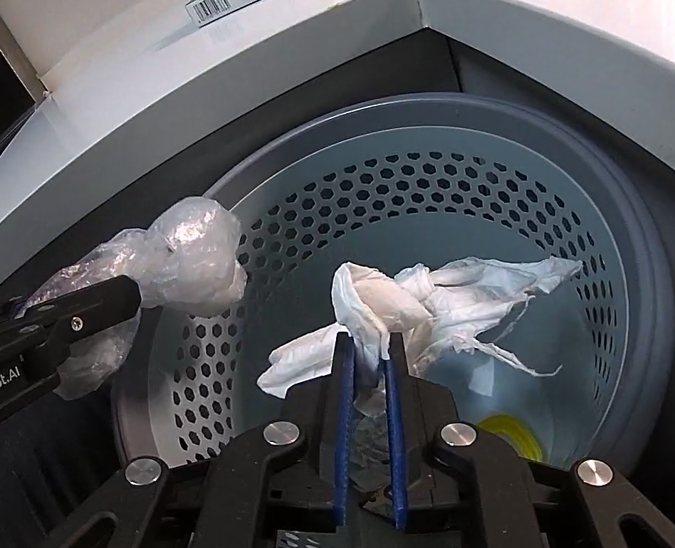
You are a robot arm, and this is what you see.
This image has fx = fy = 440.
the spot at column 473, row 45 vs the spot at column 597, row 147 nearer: spot at column 597, row 147
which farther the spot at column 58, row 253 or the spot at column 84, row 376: spot at column 58, row 253
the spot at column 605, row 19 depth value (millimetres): 114
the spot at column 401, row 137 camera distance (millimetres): 262
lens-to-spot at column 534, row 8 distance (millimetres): 137
